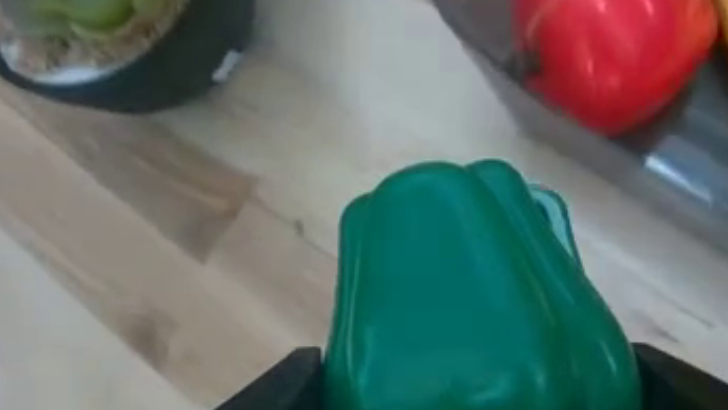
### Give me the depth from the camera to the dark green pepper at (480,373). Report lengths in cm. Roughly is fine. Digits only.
8

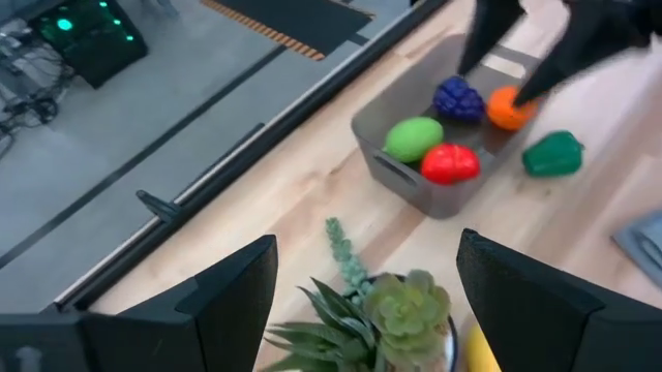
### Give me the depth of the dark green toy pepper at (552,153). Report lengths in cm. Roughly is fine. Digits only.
34

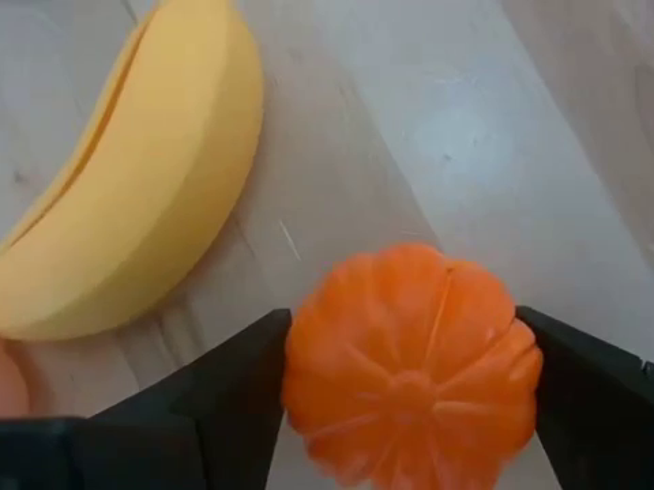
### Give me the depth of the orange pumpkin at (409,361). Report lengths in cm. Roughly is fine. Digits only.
8

